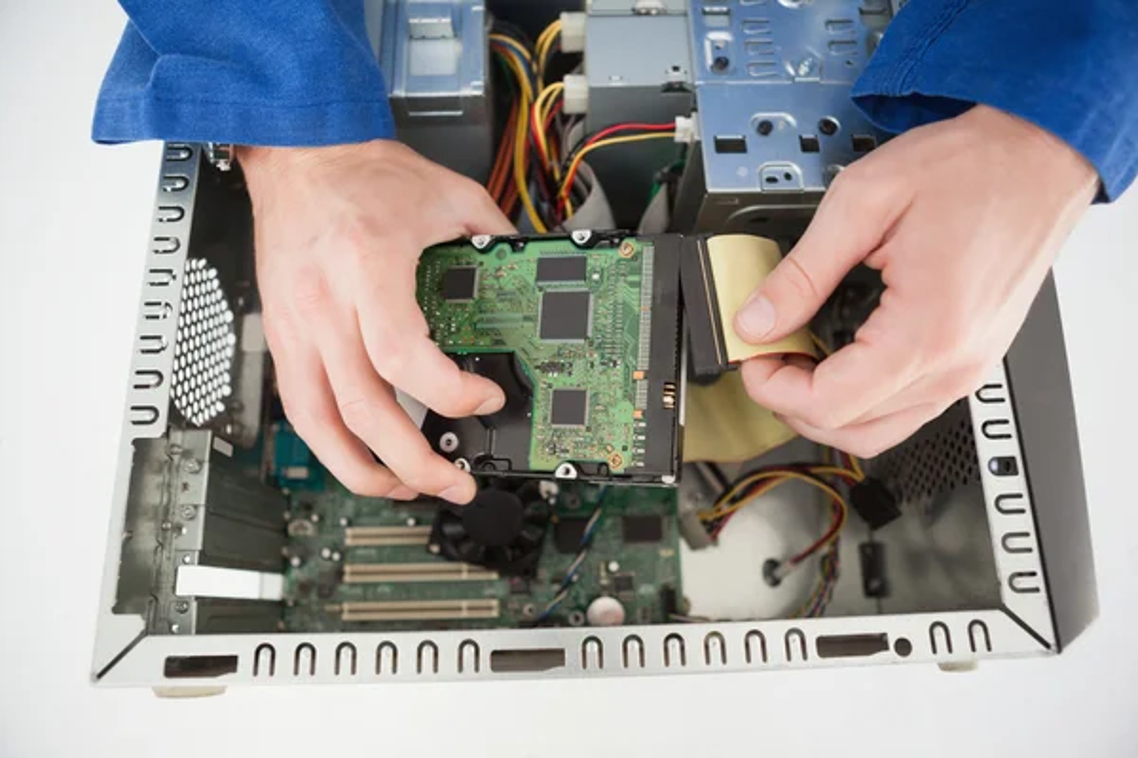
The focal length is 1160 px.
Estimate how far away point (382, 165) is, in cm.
60.9
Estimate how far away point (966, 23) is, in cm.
54.8
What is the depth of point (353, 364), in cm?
57.5
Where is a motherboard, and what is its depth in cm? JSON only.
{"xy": [475, 565], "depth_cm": 67.3}
